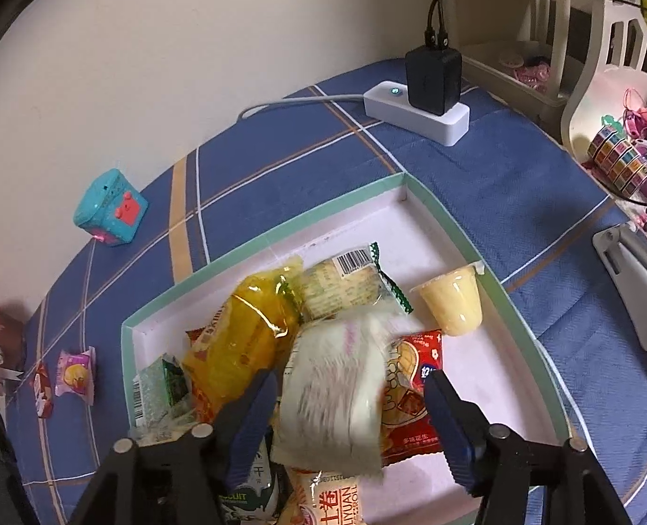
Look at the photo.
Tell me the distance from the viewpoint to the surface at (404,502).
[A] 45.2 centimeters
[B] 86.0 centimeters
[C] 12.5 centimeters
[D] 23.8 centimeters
C
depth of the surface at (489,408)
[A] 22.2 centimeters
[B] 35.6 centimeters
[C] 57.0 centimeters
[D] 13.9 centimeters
D
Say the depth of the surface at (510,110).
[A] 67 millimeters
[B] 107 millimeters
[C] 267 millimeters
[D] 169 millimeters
C
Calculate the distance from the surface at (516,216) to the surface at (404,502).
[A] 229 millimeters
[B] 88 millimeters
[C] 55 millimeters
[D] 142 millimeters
A
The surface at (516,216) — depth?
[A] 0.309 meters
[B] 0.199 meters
B
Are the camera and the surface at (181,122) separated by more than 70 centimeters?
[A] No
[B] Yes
A
